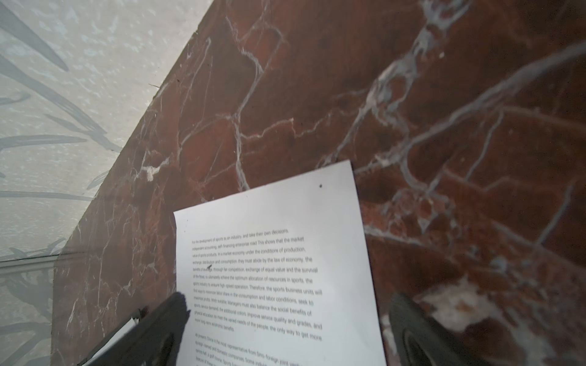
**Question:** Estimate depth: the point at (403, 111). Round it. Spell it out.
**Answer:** eleven centimetres

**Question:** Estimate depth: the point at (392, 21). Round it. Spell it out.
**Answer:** twelve centimetres

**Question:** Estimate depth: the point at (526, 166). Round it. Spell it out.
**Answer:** nine centimetres

